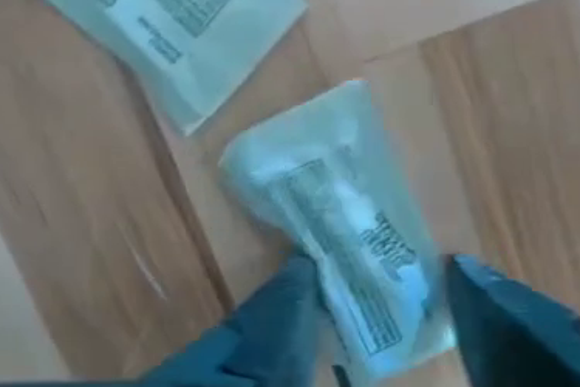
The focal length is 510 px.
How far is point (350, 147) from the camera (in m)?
0.098
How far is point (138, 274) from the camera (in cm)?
10.7
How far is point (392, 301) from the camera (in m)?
0.104
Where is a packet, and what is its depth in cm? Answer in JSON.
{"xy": [342, 242], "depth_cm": 10.2}
